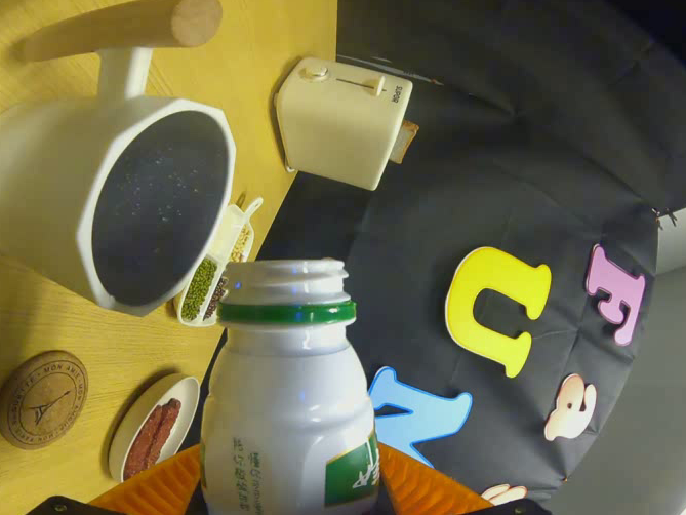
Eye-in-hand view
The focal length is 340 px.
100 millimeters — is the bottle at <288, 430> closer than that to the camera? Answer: Yes
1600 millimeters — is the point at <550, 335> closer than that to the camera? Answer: Yes
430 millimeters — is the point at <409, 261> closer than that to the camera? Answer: No
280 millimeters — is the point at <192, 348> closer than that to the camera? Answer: No
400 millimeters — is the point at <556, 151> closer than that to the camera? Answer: No
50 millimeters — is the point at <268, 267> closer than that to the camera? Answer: No
